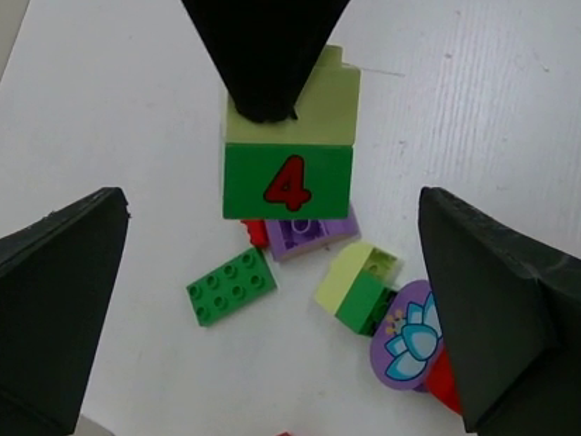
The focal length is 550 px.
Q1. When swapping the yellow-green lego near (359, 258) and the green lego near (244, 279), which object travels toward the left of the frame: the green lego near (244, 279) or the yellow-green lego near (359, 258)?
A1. the yellow-green lego

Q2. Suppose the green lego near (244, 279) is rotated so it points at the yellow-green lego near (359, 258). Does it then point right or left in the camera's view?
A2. right

